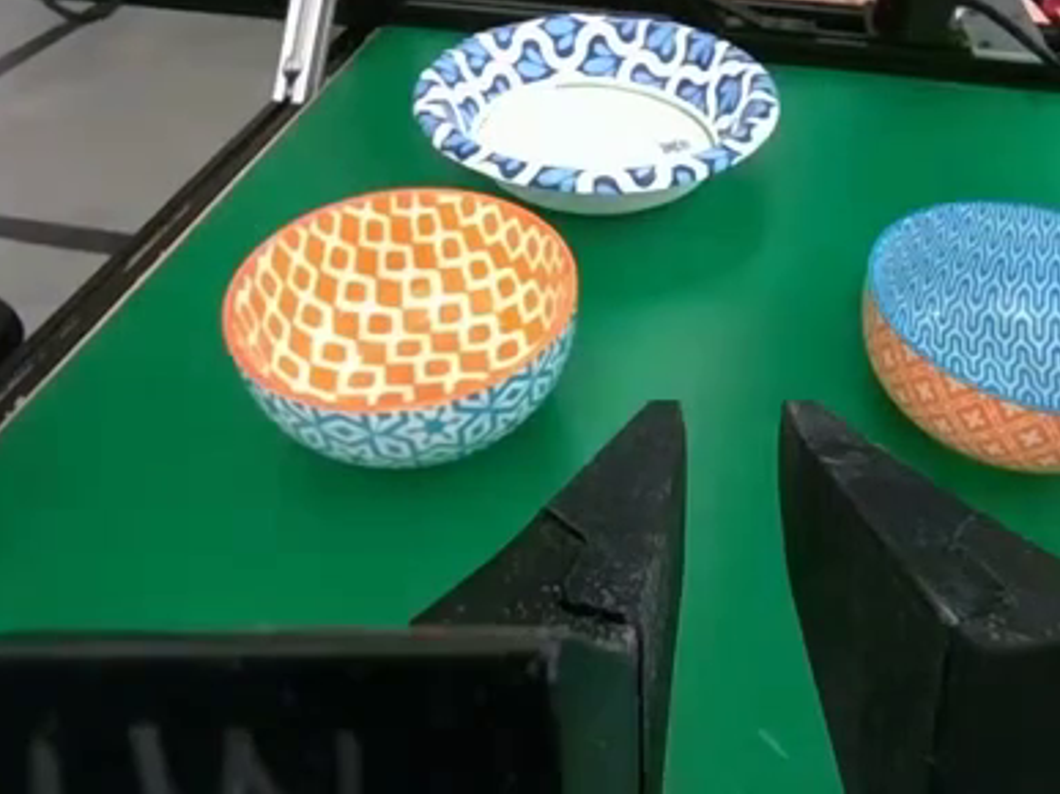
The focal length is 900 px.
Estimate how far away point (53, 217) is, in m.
1.715
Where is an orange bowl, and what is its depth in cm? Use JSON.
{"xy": [401, 302], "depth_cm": 36.0}
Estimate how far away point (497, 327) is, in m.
0.358
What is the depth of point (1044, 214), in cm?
35.2
